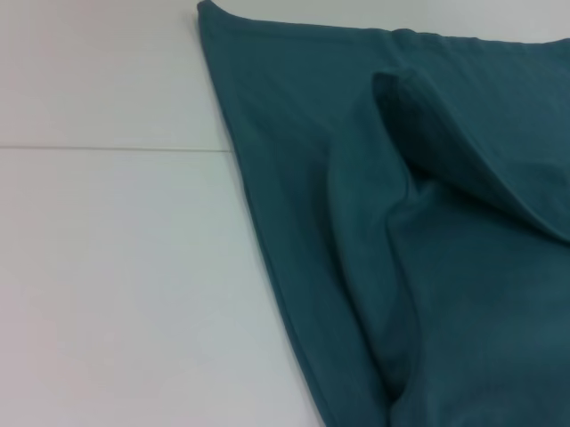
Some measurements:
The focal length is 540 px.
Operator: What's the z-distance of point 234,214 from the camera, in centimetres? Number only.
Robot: 29.1
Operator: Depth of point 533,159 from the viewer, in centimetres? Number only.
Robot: 38.8
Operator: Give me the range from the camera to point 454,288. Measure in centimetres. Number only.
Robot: 27.5
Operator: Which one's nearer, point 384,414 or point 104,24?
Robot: point 384,414
